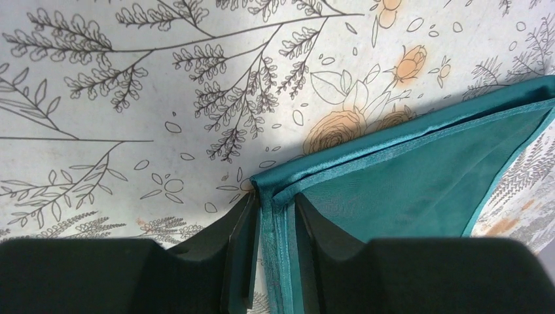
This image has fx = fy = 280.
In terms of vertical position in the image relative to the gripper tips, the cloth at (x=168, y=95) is further up.
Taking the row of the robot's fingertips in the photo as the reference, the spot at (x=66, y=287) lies below it.
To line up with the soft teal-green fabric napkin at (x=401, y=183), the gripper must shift right.
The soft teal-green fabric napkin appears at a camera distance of 20.2 cm.
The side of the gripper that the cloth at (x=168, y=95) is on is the left.
